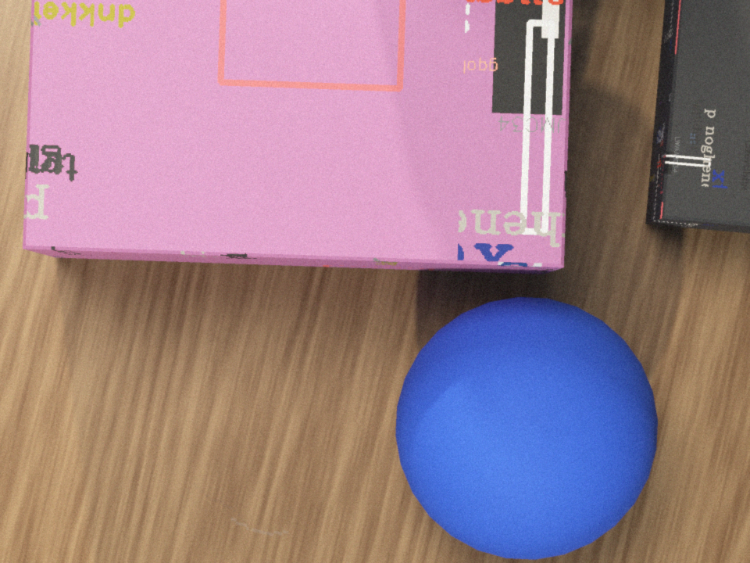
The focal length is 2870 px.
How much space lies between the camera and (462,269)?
74.3cm

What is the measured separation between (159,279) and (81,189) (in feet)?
0.26

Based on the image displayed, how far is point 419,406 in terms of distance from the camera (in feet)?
2.34

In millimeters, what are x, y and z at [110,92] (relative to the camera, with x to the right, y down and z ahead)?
(-63, -45, 690)

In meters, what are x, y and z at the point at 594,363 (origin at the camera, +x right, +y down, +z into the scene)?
(0.054, 0.020, 0.708)

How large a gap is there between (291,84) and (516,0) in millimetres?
58

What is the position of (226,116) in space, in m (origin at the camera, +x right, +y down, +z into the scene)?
(-0.036, -0.040, 0.690)

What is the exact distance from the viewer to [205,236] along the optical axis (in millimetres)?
689

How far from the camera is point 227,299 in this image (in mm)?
765

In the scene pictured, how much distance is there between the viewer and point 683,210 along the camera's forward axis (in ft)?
2.39

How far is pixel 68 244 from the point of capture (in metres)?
0.69

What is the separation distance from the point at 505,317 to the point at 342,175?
0.06 metres

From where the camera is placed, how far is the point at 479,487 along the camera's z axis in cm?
70.4

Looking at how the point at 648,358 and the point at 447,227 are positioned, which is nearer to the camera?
the point at 447,227

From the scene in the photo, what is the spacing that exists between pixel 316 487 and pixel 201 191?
0.11 meters

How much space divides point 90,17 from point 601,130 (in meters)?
0.15

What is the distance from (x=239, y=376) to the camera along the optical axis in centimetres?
76.5

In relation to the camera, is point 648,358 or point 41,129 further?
point 648,358

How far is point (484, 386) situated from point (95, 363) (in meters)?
0.12

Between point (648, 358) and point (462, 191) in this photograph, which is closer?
point (462, 191)

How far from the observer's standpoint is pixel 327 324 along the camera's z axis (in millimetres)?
765
